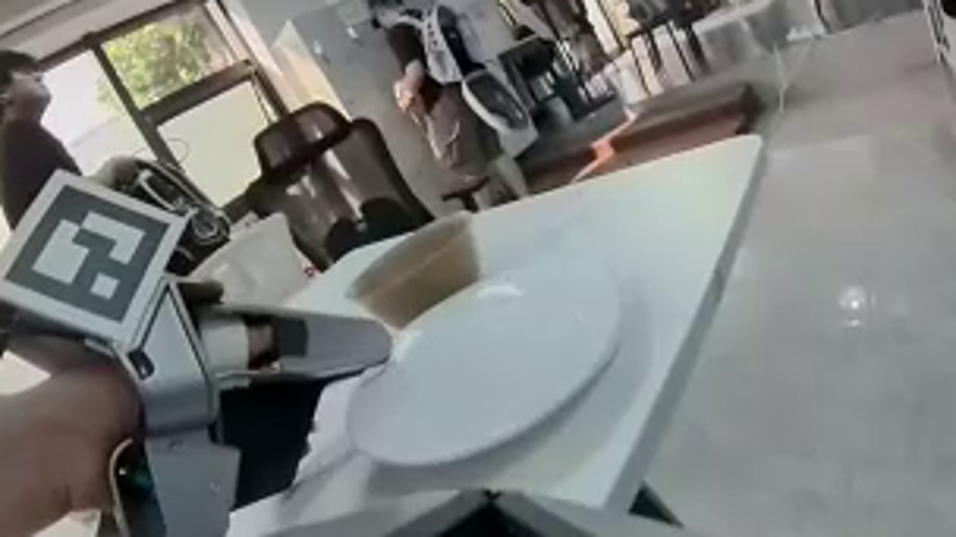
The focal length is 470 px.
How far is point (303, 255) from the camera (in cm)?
152.3
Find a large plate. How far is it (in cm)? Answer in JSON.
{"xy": [523, 343], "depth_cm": 24.6}
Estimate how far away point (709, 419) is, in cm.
105.9
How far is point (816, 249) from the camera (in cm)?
132.9
